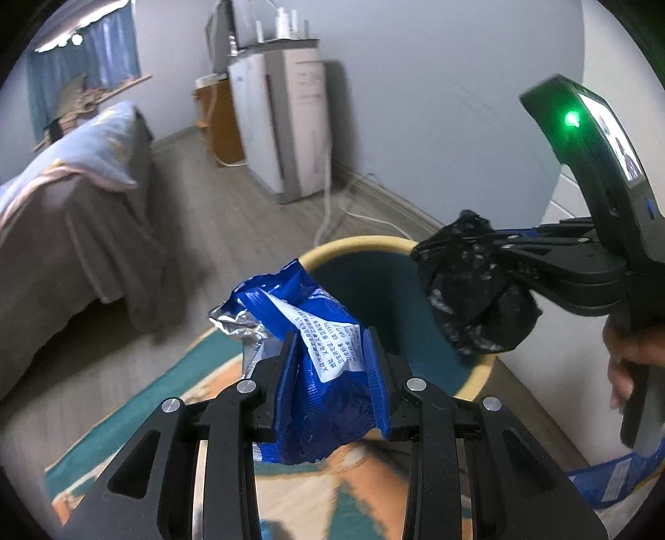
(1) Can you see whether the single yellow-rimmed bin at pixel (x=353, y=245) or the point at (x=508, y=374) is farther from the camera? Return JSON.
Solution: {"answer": "point at (x=508, y=374)"}
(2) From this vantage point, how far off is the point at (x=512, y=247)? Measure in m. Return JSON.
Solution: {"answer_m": 0.133}
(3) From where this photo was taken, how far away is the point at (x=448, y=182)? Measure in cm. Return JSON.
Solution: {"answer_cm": 58.8}
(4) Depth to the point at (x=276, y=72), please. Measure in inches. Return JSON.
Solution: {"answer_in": 22.8}
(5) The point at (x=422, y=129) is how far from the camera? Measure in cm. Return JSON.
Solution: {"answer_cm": 56.3}
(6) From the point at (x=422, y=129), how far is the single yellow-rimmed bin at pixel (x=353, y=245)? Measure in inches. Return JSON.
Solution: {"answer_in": 17.8}
